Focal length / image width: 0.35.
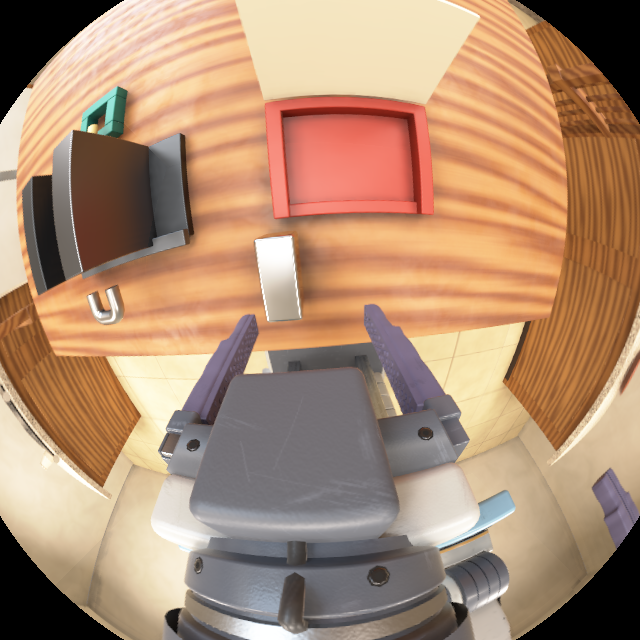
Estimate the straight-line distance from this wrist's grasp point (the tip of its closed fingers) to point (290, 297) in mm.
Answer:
65

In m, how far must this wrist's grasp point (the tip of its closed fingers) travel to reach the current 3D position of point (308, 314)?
0.132

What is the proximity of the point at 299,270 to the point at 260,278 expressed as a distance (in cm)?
4.6

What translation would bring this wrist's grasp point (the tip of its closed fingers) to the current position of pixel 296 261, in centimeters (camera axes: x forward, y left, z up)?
(4.3, 1.5, 5.6)

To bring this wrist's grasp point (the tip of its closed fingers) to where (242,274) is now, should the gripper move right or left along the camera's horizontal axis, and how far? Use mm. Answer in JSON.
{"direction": "left", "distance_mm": 91}

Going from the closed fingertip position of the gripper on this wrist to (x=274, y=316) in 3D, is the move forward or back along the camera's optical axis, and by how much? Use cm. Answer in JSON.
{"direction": "forward", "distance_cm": 6.5}

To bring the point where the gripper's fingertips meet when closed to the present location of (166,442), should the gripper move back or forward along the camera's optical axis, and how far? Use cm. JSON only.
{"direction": "back", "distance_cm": 10.8}

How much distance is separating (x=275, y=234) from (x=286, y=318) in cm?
8.8

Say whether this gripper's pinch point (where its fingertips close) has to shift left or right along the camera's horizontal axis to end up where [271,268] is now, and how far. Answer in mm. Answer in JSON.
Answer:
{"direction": "left", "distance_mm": 39}

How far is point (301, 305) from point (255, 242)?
0.079m

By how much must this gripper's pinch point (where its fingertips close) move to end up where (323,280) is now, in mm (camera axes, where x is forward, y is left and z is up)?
(112, -12, 49)

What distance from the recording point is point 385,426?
0.058 meters

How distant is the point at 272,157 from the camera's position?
187 mm

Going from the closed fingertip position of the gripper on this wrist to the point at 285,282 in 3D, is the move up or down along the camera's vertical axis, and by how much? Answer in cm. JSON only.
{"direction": "up", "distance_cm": 3.6}

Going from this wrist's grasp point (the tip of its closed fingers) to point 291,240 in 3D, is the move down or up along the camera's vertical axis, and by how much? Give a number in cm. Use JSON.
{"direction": "up", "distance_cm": 7.3}

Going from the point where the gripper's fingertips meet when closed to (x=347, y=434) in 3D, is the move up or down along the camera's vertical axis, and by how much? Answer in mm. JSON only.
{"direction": "down", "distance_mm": 19}

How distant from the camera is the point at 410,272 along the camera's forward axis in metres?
0.279

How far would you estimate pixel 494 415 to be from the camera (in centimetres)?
173.7

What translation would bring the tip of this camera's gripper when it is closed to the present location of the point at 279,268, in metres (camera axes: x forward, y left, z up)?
(0.043, 0.032, 0.049)

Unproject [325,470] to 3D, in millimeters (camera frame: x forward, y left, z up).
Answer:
(28, -1, -22)
